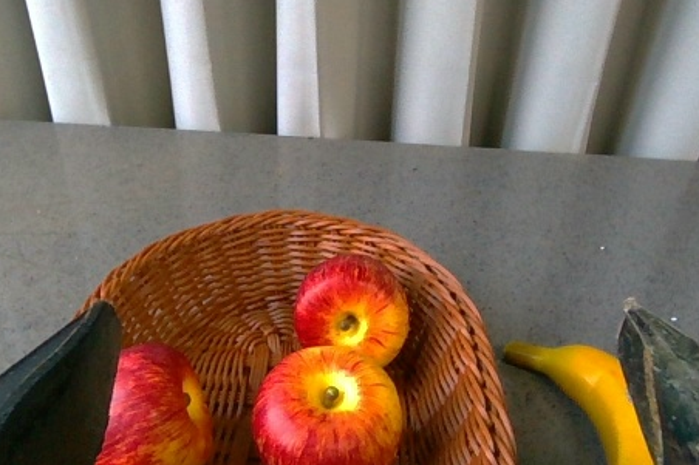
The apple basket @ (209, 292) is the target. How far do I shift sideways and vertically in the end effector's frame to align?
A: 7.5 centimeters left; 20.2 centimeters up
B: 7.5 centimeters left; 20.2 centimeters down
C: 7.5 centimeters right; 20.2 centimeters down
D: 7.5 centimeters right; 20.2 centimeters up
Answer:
B
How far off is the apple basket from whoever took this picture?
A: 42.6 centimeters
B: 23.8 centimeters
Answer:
A
